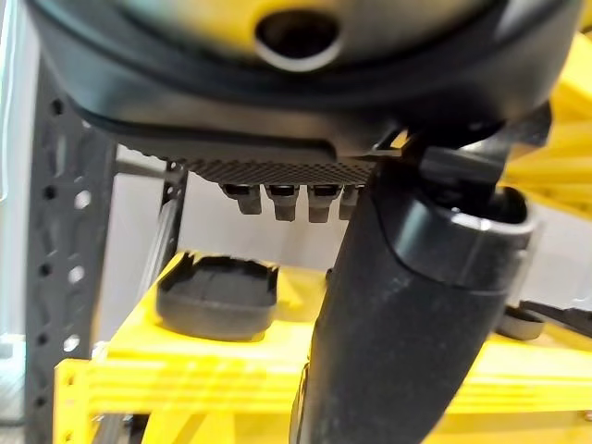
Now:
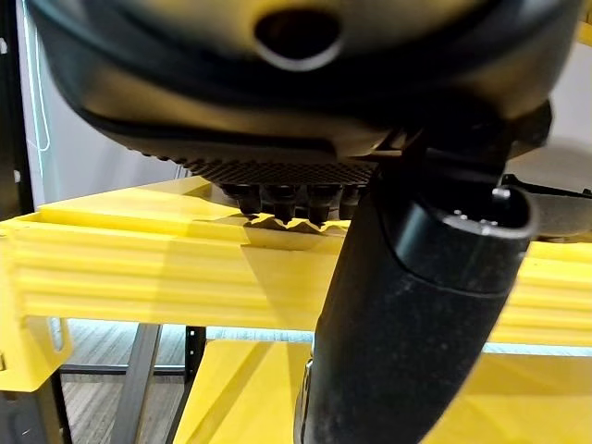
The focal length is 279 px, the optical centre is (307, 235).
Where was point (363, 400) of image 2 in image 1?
on the gripper
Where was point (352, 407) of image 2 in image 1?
on the gripper
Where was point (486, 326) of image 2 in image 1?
on the gripper
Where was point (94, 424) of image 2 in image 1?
out of view
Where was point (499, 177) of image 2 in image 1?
on the gripper
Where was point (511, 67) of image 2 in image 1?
on the gripper
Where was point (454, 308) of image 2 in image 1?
on the gripper
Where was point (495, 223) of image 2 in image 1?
on the gripper
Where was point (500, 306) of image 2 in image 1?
on the gripper
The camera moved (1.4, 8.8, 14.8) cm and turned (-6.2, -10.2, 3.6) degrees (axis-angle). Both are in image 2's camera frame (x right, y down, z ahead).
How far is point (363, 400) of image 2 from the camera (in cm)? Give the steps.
In image 1: it moves with the camera, so can't triangulate
Estimated depth ≈ 7.2 cm
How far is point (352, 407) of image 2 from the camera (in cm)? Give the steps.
In image 1: it moves with the camera, so can't triangulate
Estimated depth ≈ 7.4 cm
